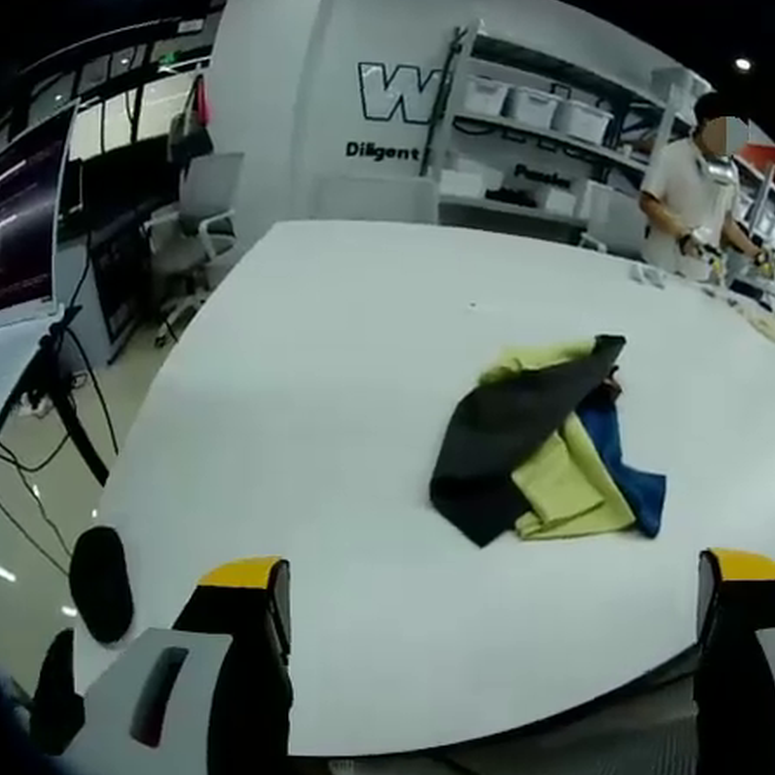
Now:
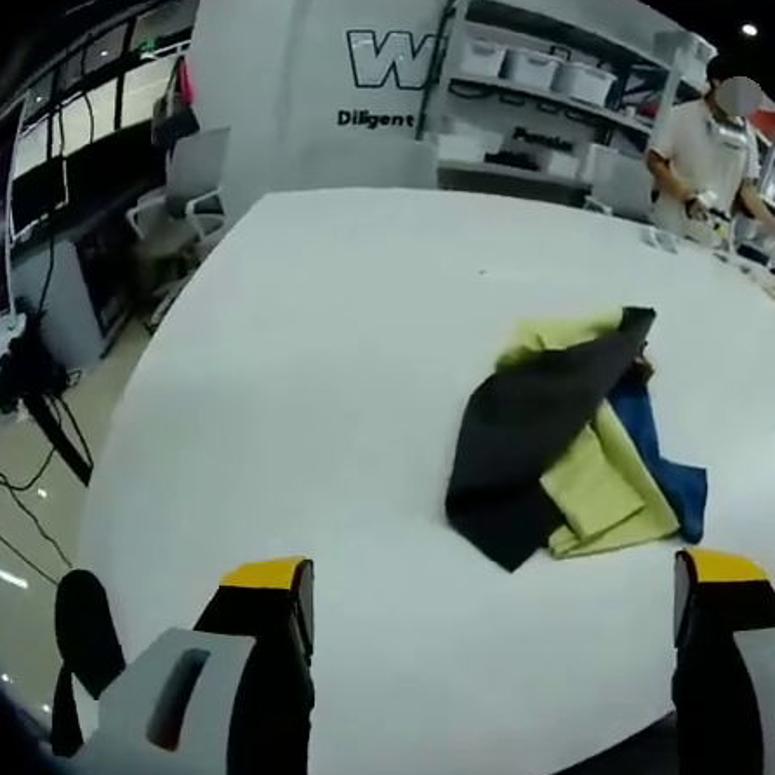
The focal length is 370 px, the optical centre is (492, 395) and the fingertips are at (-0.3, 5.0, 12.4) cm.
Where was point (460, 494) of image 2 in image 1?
[442, 483]
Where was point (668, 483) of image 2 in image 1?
[627, 485]
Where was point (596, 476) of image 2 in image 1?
[561, 475]
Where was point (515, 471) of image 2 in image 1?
[490, 467]
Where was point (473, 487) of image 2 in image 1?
[454, 477]
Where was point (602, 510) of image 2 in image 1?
[565, 502]
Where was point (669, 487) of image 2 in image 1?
[628, 488]
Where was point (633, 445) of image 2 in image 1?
[596, 452]
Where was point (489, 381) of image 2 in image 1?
[472, 394]
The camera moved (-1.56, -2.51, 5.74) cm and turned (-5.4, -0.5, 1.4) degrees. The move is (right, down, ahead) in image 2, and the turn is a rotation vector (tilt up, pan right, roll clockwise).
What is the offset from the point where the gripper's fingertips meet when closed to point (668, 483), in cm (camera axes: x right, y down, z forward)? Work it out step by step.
Match in image 1: (627, 485)
Lens distortion: too large to triangulate
Depth by eye ≈ 30.2 cm
Right of the camera ≈ 16.0 cm
Down from the camera ≈ 8.1 cm
From the fingertips = (right, down, depth) - fingertips = (16.0, 8.1, 30.2) - (-0.3, 5.0, 12.4) = (16.3, 3.1, 17.8) cm
Between the fingers? no
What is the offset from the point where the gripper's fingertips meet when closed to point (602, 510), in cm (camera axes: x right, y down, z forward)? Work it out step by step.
Match in image 1: (565, 502)
Lens distortion: small
Without the rotation = (565, 502) rotated by (5.4, 0.5, -1.4) degrees = (569, 463)
Shift in y = 463 - 510 = -47 px
Pixels from centre = 463 - 395 = 68 px
Depth = (focal length * move down - pixels from centre * move ahead) / shift = (370 * (-2.51) - 68 * 5.74) / (-47) = (-928.7 - 390.32) / (-47) = -1319.02 / (-47) = 28.1 cm
Right of the camera ≈ 8.9 cm
Down from the camera ≈ 9.3 cm
From the fingertips = (right, down, depth) - fingertips = (8.9, 9.3, 28.1) - (-0.3, 5.0, 12.4) = (9.2, 4.3, 15.7) cm
Between the fingers? no
